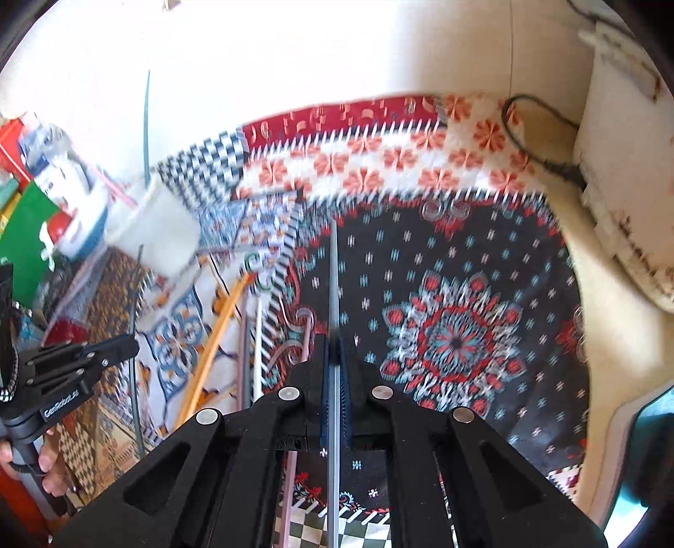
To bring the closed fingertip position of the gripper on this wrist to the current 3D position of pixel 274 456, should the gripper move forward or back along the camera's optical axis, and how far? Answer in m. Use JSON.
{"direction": "back", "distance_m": 0.077}

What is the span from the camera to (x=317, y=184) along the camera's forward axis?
0.846 feet

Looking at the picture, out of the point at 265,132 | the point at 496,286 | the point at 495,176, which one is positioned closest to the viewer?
the point at 496,286

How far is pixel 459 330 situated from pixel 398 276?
61 mm

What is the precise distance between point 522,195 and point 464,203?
67 mm

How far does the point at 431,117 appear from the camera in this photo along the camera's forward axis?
231 mm

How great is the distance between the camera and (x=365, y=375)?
8.8cm

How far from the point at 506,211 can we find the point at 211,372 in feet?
0.97

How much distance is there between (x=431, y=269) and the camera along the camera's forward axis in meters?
0.18

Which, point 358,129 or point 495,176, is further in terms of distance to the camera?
point 358,129

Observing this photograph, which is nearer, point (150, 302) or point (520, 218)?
point (520, 218)

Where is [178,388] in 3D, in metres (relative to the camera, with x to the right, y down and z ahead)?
(-0.141, 0.103, 0.198)

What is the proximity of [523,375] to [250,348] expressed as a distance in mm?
205

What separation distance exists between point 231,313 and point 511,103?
14.10 inches

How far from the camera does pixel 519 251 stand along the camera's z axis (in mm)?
168

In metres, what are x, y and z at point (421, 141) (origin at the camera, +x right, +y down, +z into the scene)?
(0.103, -0.152, 0.249)

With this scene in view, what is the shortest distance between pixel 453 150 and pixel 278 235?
20.8 cm

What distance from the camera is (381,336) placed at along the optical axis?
0.17 m

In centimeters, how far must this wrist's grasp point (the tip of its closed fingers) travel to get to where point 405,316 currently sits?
7.0

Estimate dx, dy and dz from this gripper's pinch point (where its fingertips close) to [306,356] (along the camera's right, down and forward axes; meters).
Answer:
(-0.018, 0.020, 0.054)

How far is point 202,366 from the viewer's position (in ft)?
0.66

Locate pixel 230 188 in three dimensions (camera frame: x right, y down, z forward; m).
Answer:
(-0.127, -0.116, 0.304)

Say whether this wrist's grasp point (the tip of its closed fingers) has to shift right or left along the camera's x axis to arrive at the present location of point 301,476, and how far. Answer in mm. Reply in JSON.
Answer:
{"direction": "left", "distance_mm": 20}

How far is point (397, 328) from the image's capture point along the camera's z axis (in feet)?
0.57

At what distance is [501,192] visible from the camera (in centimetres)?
19.6

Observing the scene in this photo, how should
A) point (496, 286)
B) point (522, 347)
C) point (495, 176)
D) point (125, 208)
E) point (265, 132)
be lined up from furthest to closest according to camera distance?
point (265, 132) > point (125, 208) > point (495, 176) > point (496, 286) > point (522, 347)

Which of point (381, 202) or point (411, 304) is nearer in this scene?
point (411, 304)
